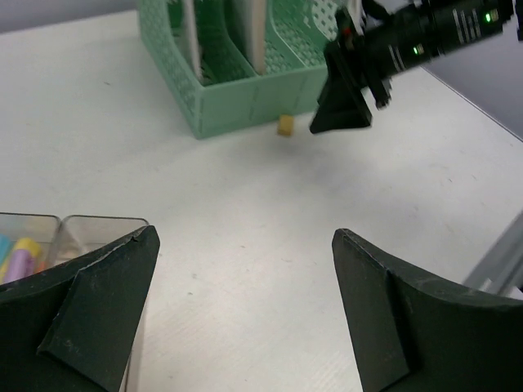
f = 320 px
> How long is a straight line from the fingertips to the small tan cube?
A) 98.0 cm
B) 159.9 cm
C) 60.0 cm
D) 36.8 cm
D
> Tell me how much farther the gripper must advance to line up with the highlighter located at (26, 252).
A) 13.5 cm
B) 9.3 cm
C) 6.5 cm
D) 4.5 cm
C
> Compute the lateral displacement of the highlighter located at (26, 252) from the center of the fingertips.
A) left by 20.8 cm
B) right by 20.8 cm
A
